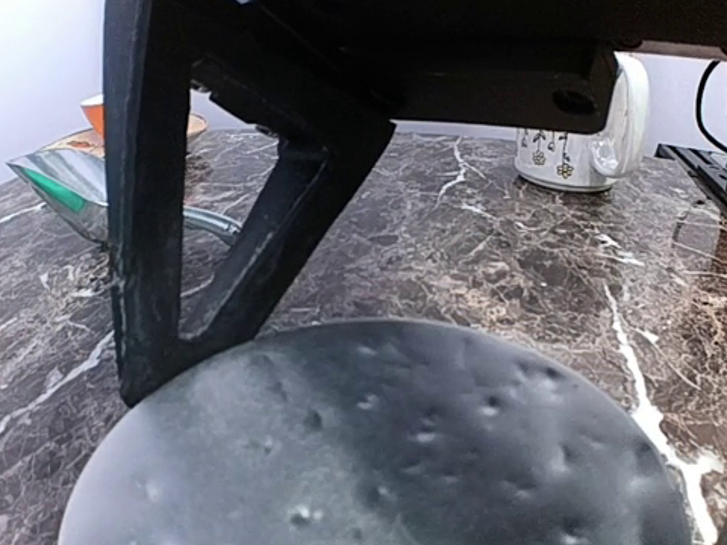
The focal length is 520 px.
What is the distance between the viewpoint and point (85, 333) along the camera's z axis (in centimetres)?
21.6

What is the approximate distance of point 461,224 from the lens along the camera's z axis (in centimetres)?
31.5

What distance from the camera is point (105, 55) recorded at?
3.01 inches

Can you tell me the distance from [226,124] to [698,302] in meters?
0.637

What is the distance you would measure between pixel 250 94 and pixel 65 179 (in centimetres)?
27.6

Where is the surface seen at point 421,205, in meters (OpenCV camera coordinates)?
(0.039, -0.045, 0.347)

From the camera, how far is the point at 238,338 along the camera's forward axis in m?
0.094

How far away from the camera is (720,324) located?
0.205 meters

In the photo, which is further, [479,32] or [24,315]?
[24,315]

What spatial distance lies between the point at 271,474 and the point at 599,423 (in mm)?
47

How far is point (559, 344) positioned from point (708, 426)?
70mm

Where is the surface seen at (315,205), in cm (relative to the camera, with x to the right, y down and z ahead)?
(-1.0, -1.4, 10.4)

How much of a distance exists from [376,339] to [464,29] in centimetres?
5.5

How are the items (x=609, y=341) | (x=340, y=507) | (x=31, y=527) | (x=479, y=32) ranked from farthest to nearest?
(x=609, y=341) → (x=31, y=527) → (x=479, y=32) → (x=340, y=507)

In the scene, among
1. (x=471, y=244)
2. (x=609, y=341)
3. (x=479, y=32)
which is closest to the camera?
(x=479, y=32)

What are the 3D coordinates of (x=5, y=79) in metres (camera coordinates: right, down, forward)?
(-0.430, -0.235, 0.495)

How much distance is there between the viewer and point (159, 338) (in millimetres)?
81

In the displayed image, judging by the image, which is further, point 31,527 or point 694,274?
point 694,274

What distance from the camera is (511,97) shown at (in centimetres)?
8.7

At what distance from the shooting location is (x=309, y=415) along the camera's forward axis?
74mm

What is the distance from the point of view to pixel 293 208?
0.101 metres

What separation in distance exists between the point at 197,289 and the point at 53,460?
11.9 centimetres

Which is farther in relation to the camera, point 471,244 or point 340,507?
point 471,244
